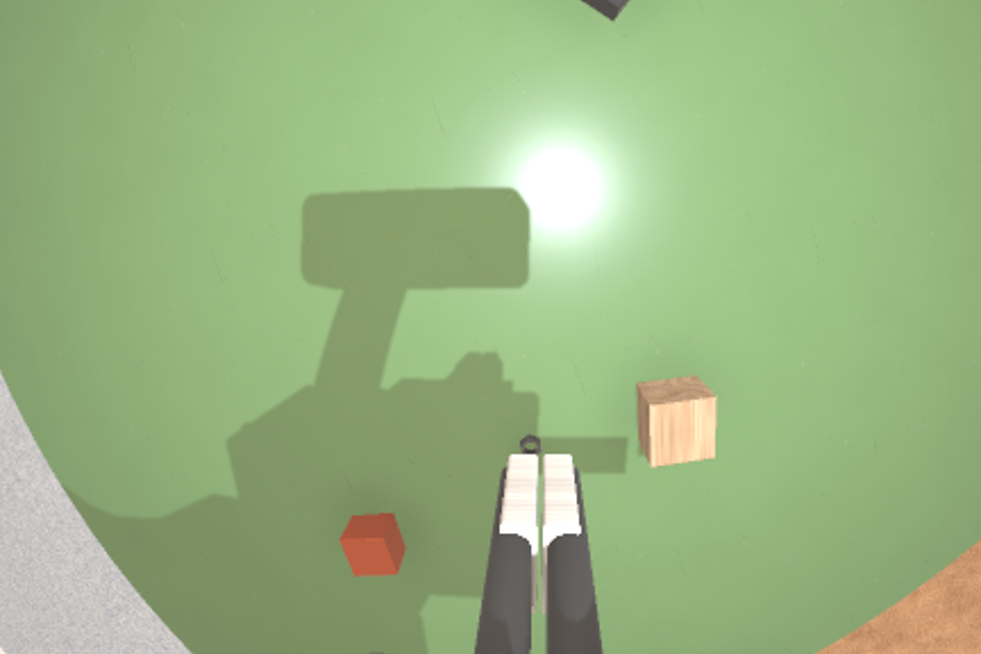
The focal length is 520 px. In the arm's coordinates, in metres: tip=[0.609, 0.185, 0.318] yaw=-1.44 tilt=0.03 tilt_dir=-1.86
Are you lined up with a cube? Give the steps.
Cube: pixel (675, 421)
Where the gripper would land: (532, 299)
Gap right in the image ≈ 0.083 m
Gap up in the image ≈ -0.064 m
Image right, in the arm's axes = (cos(yaw), sin(yaw)) = (cos(-1.44), sin(-1.44)) = (0.130, -0.991)
Image up, in the arm's axes = (-sin(yaw), cos(yaw)) = (0.991, 0.130)
Move = gap right × image right + gap up × image up = 0.083 × (0.130, -0.991) + (-0.064) × (0.991, 0.130) = (-0.053, -0.091) m
Target = tip + move = (0.609, 0.185) + (-0.053, -0.091) = (0.556, 0.094) m
Length of the move = √((-0.053)² + (-0.091)²) = 0.105 m
Lined up (within 0.02 m)? 0.105 ≥ 0.02, so no
